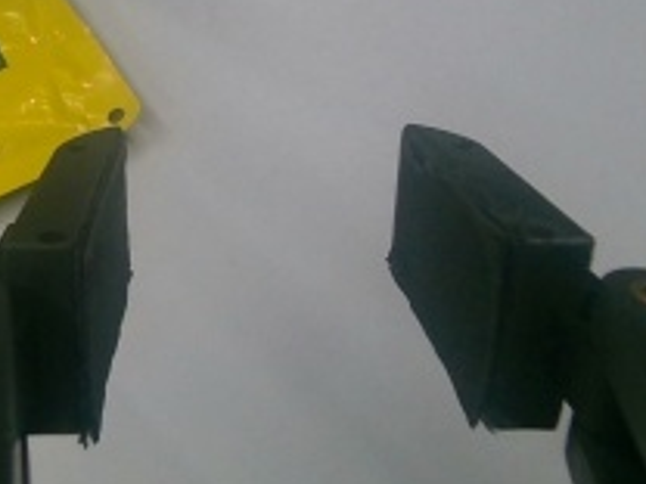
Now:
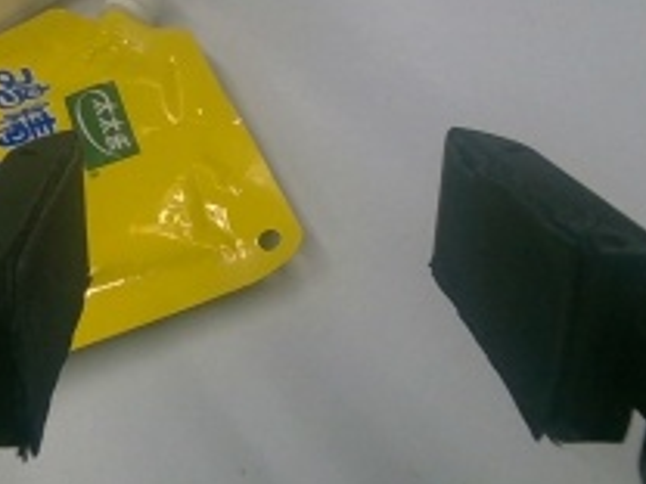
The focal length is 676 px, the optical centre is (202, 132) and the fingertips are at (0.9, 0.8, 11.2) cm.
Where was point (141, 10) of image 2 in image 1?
out of view
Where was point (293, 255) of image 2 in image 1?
[133, 124]
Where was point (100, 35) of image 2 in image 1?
out of view
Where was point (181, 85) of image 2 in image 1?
[41, 14]
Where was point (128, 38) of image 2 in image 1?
out of view
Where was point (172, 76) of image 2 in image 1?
[32, 7]
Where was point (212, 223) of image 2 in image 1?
[69, 108]
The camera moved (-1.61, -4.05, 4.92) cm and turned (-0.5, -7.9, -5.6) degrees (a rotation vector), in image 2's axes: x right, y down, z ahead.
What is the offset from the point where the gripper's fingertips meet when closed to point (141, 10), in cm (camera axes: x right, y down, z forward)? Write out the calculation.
In image 1: out of view, so can't triangulate
Depth by eye ~ 26.2 cm
Right of the camera = (x - centre x) * depth / focal length = (141 - 202) * 26.2 / 676 = -2.4 cm
Down from the camera = (y - centre y) * depth / focal length = (10 - 132) * 26.2 / 676 = -4.7 cm
From the fingertips = (right, down, depth) - fingertips = (-2.4, -4.7, 26.2) - (0.9, 0.8, 11.2) = (-3.3, -5.5, 15.0) cm
Between the fingers? no
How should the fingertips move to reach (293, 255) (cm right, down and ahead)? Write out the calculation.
In image 1: (133, 124)
Lens distortion: small
With the camera's turn undone = (133, 124) rotated by (0.5, 7.9, 5.6) degrees = (228, 116)
Parallax in y = 116 - 255 = -139 px
Pixels from centre = 116 - 132 = -16 px
Depth = (focal length * move down - pixels from centre * move ahead) / parallax = (676 * (-4.05) - (-16) * 4.92) / (-139) = (-2737.8 - (-78.72)) / (-139) = -2659.08 / (-139) = 19.1 cm
Right of the camera = (x - centre x) * depth / focal length = (293 - 202) * 19.1 / 676 = 2.6 cm
Down from the camera = (y - centre y) * depth / focal length = (255 - 132) * 19.1 / 676 = 3.5 cm
From the fingertips = (right, down, depth) - fingertips = (2.6, 3.5, 19.1) - (0.9, 0.8, 11.2) = (1.7, 2.7, 7.9) cm
Between the fingers? no
